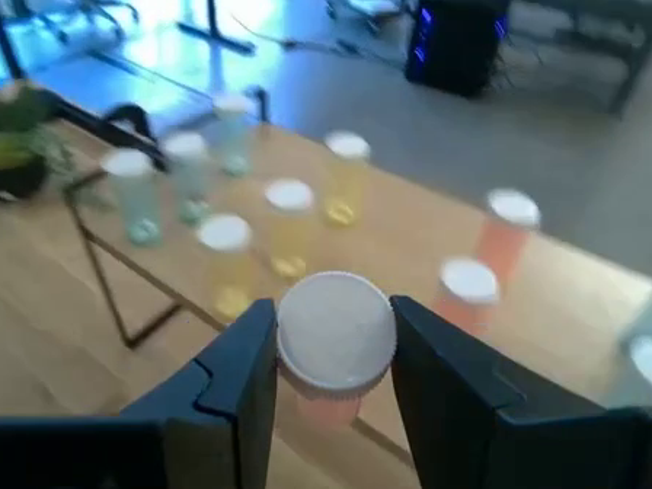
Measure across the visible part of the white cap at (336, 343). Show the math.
Physical size ≈ 2.6 cm
Endpoints: (336, 271), (336, 395)
Size in pixels = 395 - 271 = 124 px
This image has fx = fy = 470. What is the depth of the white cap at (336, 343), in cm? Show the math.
Distance = focal length · physical size / size in pixels = 470 · 2.6 / 124 = 9.9 cm
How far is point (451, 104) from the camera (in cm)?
271.3
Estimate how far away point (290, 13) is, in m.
3.79
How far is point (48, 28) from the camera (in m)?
3.45
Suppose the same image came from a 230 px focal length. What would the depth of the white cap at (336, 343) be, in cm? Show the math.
Distance = focal length · physical size / size in pixels = 230 · 2.6 / 124 = 4.8 cm
